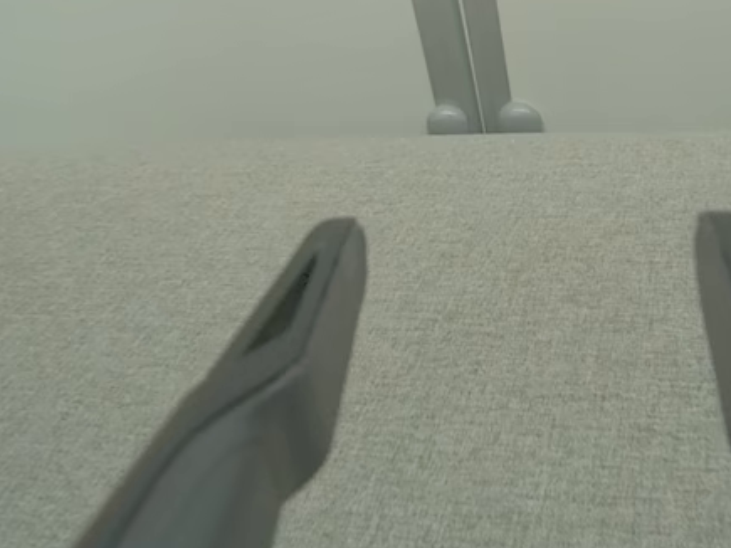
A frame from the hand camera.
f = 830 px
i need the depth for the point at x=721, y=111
0.641 m.
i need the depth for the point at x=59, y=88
0.896 m.
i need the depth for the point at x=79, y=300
0.350 m.
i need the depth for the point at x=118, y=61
0.843 m.
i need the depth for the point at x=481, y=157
0.383 m.
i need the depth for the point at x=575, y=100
0.687 m.
